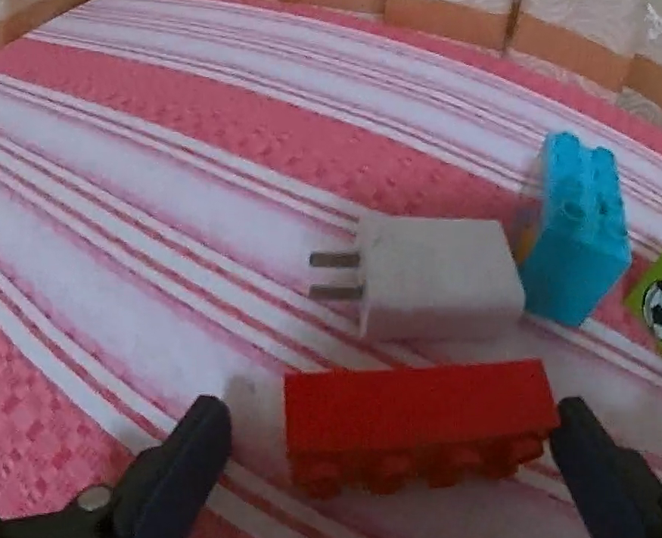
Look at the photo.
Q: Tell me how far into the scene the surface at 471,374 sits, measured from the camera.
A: Approximately 10.2 cm.
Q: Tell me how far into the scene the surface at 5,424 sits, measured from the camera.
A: Approximately 11.2 cm.
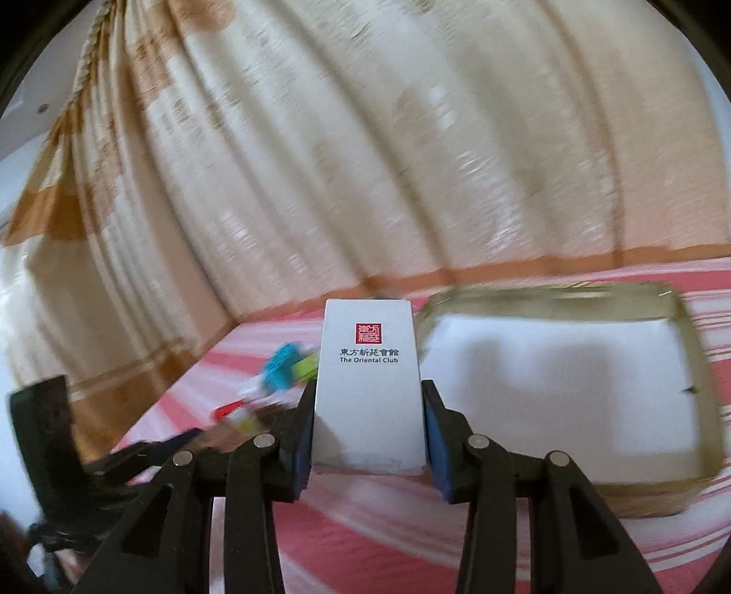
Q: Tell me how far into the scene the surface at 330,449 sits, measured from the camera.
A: Approximately 9.2 cm.
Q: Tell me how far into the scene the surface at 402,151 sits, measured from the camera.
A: Approximately 34.2 cm.
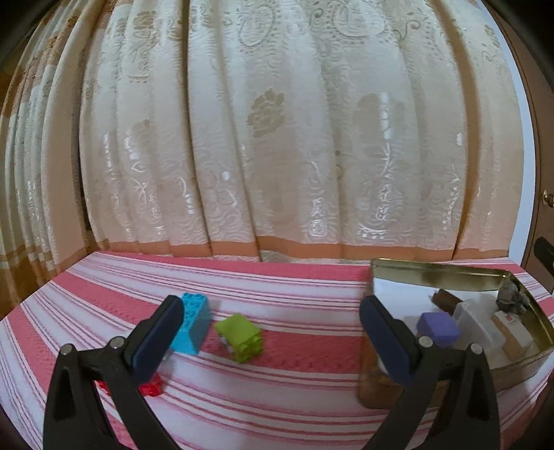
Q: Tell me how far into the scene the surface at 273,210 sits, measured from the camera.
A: Approximately 37.6 cm.
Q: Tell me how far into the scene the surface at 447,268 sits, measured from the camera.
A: Approximately 23.9 cm.
